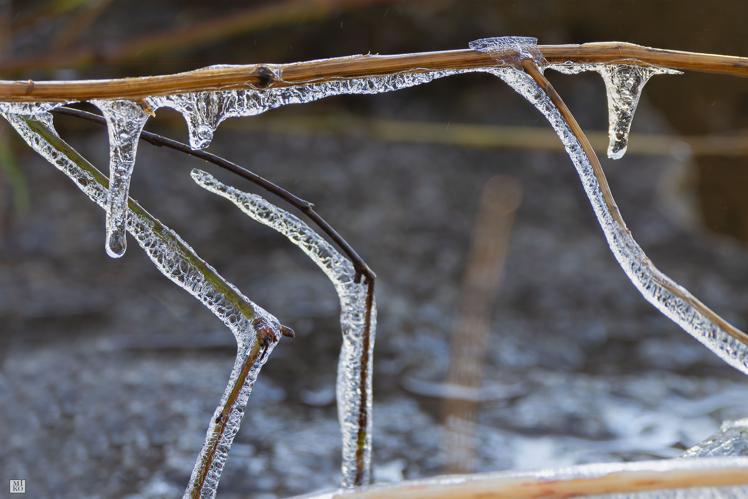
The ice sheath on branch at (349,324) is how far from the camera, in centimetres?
Approximately 33.2 centimetres
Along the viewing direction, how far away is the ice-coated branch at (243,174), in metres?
Approximately 0.292 metres
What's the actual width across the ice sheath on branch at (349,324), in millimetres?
Approximately 15 millimetres
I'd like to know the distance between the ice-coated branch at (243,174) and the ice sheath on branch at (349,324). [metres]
Approximately 0.077 metres
